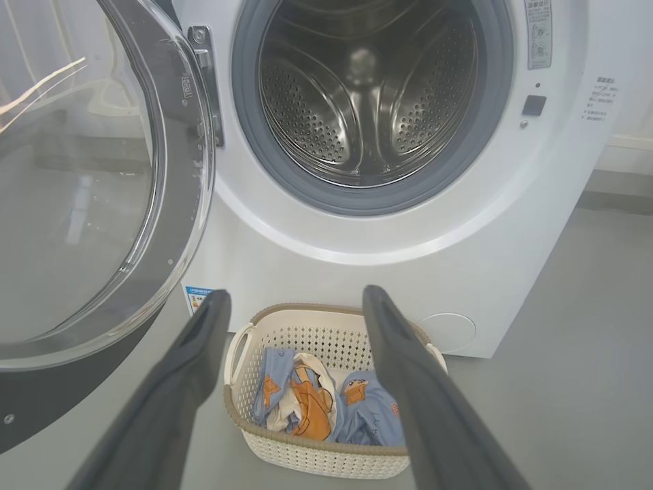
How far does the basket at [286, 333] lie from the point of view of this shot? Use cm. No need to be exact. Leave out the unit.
58
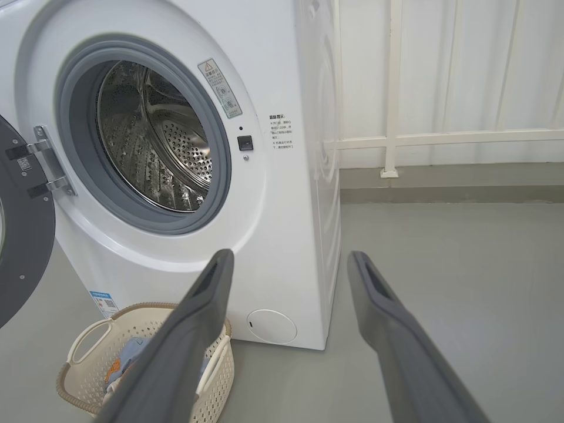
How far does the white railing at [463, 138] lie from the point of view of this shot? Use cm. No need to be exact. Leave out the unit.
112
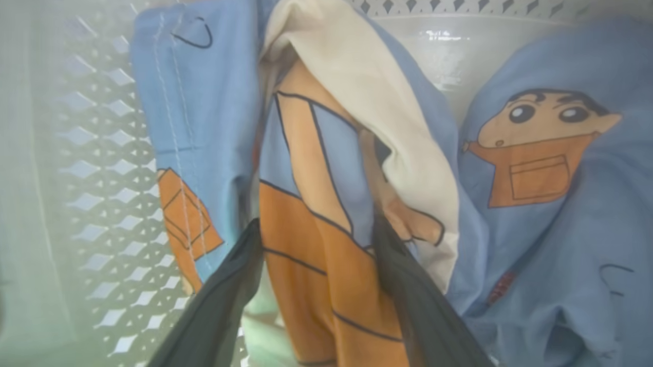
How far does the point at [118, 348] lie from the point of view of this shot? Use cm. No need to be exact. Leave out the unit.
12
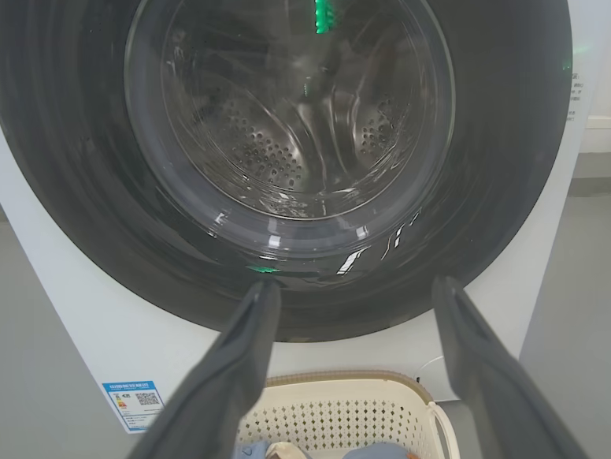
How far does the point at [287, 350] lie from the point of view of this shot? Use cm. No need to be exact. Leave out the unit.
51
